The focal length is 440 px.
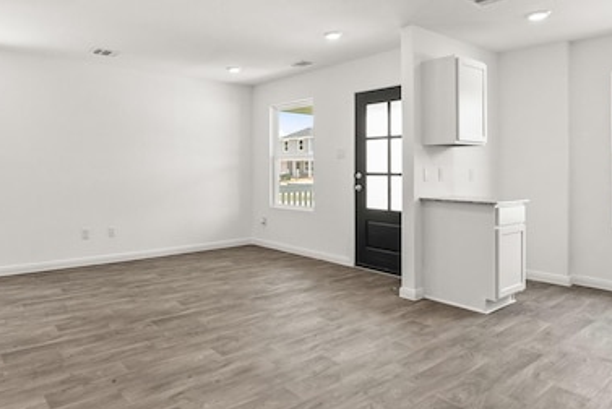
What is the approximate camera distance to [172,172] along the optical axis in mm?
6163

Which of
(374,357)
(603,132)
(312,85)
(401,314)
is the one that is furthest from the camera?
(312,85)

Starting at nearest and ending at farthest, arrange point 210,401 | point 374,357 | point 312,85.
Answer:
point 210,401 < point 374,357 < point 312,85

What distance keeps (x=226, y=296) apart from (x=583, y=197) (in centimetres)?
384

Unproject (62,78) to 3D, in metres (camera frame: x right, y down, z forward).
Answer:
(-2.99, -1.54, 4.95)

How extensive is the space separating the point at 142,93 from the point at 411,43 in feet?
11.6

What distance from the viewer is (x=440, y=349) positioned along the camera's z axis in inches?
127

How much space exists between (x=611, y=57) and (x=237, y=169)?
4716 mm

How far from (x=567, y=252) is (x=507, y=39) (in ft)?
7.62

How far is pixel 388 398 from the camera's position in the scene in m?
2.52

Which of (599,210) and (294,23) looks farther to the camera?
(599,210)

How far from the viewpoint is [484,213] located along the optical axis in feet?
13.5

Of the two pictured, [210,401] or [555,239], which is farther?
[555,239]

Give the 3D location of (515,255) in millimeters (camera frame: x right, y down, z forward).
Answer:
(1823, 439, 4364)

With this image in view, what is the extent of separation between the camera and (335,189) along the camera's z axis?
6.00 m

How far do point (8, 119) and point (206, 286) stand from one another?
2.98 meters

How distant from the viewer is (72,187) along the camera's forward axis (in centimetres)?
514

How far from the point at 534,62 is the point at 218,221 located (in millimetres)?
4537

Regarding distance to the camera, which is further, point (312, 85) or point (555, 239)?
point (312, 85)

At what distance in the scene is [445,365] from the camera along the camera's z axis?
9.78ft

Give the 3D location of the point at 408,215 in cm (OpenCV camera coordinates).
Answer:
(93, 8, 444)

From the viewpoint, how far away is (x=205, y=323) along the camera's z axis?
3480 millimetres

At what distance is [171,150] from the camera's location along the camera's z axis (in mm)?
6124
